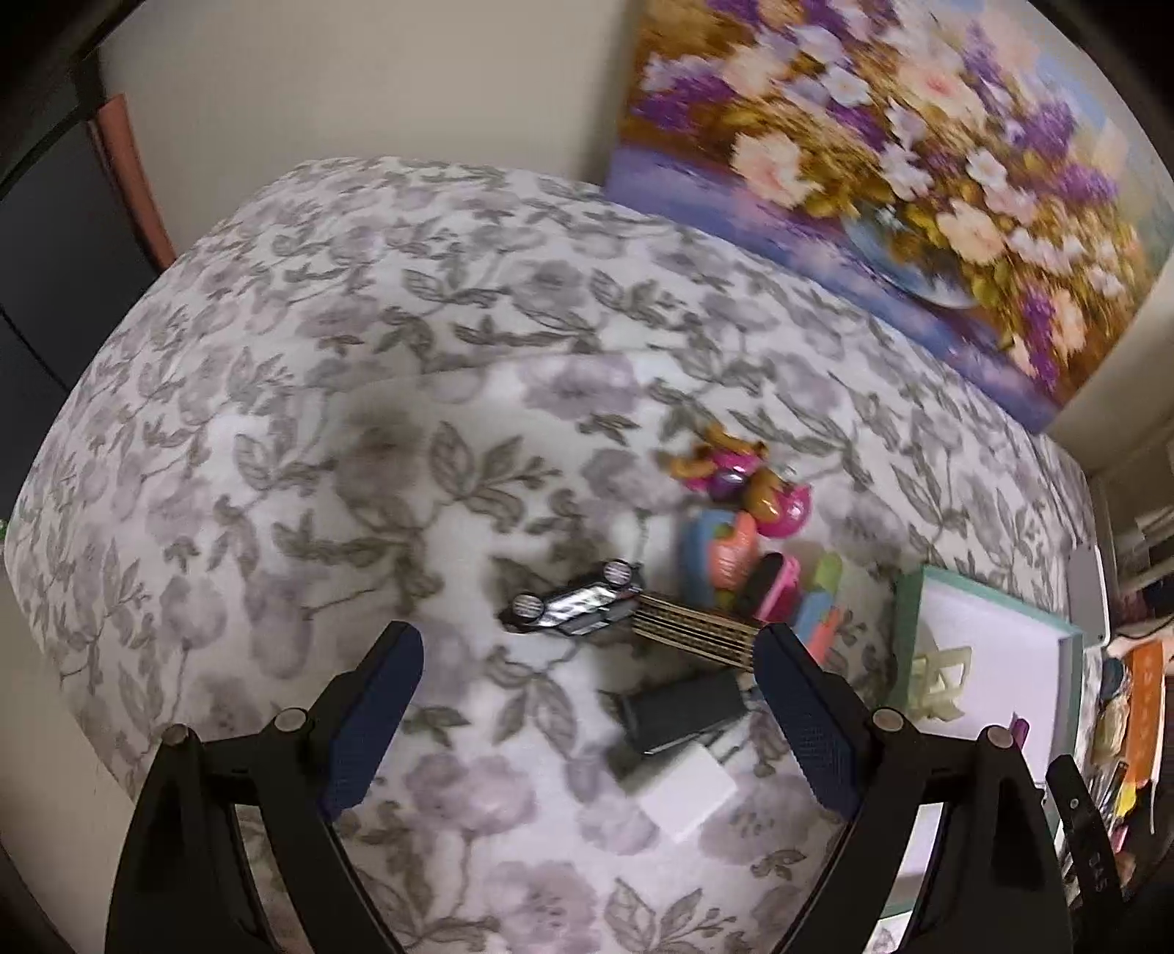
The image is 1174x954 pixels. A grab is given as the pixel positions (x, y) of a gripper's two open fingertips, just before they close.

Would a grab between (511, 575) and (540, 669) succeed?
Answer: Yes

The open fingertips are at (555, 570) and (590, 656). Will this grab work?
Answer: Yes

